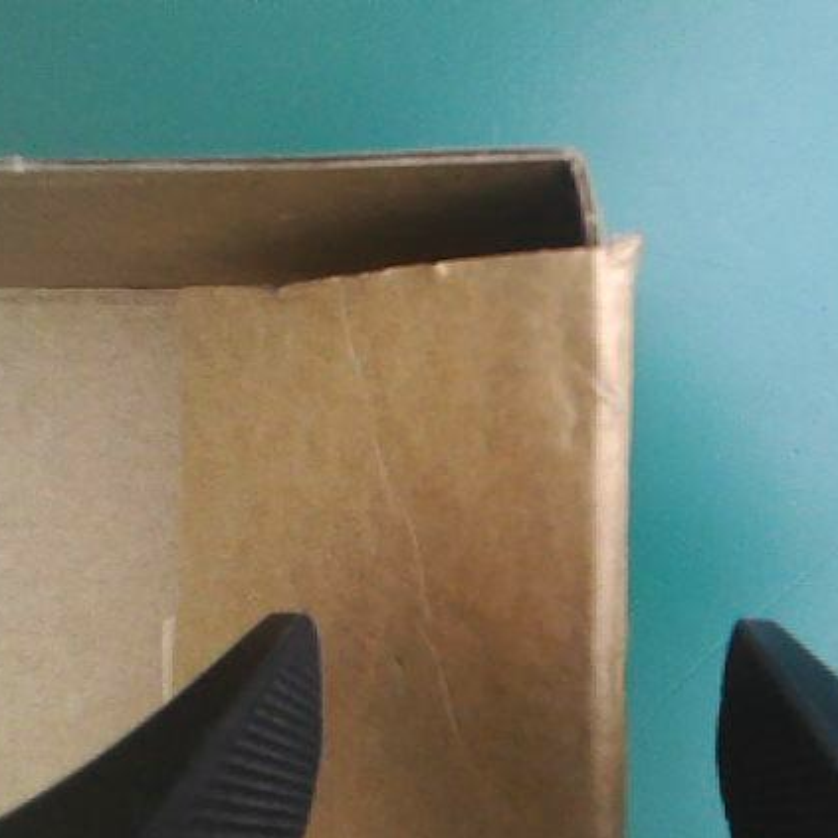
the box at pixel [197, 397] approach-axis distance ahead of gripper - 10.0 centimeters.
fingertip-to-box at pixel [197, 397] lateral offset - 7.0 centimeters left.
